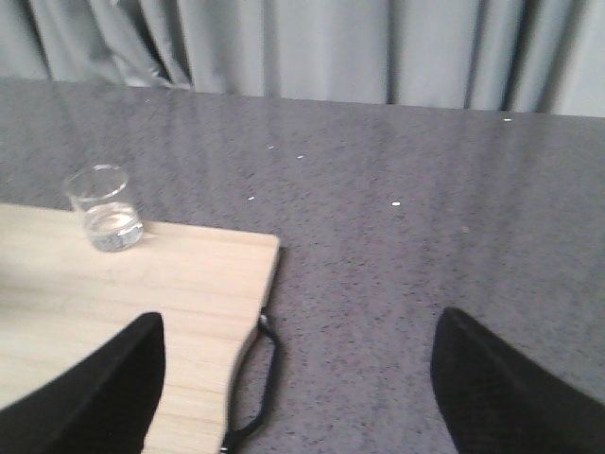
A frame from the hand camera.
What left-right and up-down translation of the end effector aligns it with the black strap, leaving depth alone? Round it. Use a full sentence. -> The gripper is lined up with the black strap once it moves 0.04 meters left and 0.15 meters down.
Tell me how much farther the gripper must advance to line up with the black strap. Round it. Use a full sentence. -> In the gripper's forward direction, the gap from the tips to the black strap measures 0.12 meters.
